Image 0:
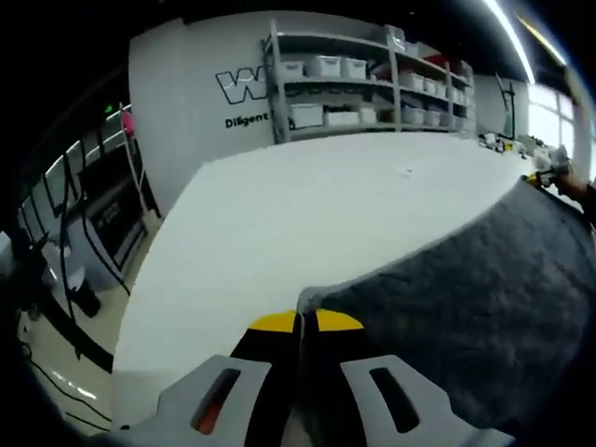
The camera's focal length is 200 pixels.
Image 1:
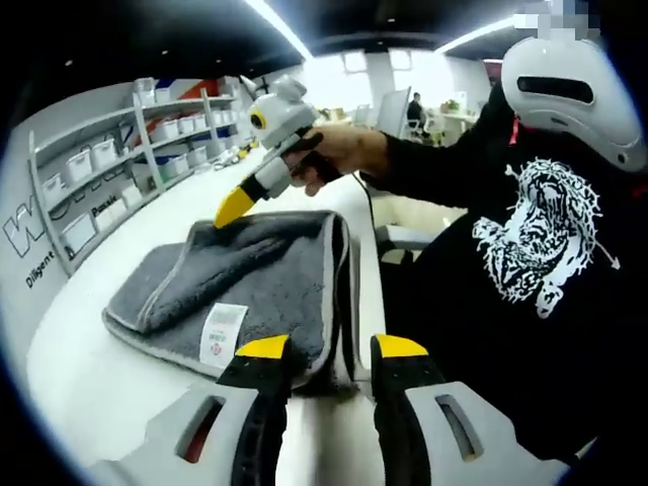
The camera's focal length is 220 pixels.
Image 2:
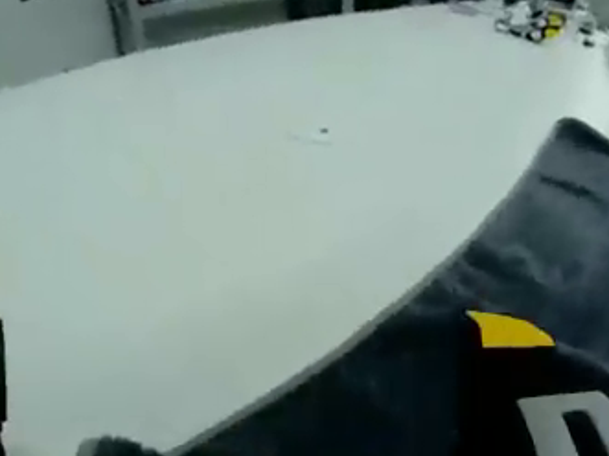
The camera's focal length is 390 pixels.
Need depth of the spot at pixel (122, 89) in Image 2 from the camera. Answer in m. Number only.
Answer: 0.626
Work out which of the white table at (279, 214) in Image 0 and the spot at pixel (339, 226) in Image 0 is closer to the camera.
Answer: spot at pixel (339, 226) in Image 0
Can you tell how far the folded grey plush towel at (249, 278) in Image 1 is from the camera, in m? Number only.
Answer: 0.184
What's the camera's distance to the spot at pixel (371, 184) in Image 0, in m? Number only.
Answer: 0.318
